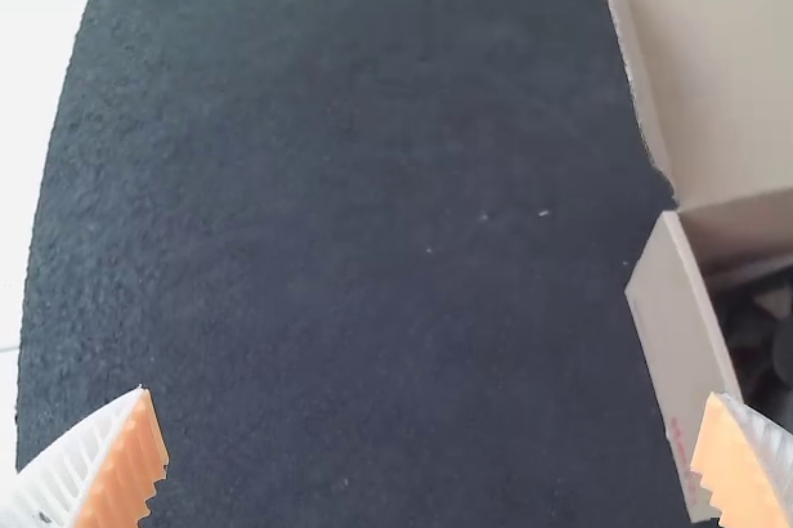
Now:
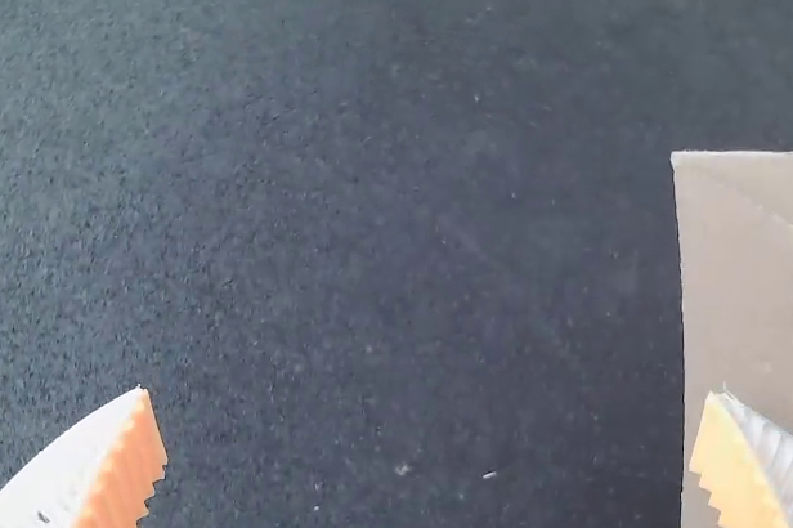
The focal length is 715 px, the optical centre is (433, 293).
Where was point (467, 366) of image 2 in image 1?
[517, 151]
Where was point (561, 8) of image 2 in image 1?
out of view
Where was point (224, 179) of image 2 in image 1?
[333, 71]
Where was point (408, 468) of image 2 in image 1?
[489, 215]
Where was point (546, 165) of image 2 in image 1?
[544, 40]
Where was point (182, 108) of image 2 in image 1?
[293, 36]
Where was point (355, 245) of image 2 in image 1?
[430, 94]
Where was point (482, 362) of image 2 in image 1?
[525, 148]
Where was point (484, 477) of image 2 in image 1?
[541, 215]
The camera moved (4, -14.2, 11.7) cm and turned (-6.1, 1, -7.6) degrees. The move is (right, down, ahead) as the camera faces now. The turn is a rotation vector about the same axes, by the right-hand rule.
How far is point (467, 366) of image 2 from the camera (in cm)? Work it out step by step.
Same point in image 1: (517, 151)
Lens distortion: small
Without the rotation = (517, 151) rotated by (6.1, -1, 7.6) degrees = (530, 82)
Disparity in y = 82 − 366 = -284 px
Pixels from centre = 82 − 293 = -211 px
Depth = (focal length × move down − pixels from centre × move ahead) / disparity = (715 × (-14.2) − (-211) × 11.7) / (-284) = (-10153 − (-2468.7)) / (-284) = -7684.3 / (-284) = 27.1 cm
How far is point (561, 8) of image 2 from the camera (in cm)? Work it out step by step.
Same point in image 1: out of view, so can't triangulate
Depth ≈ 31.6 cm
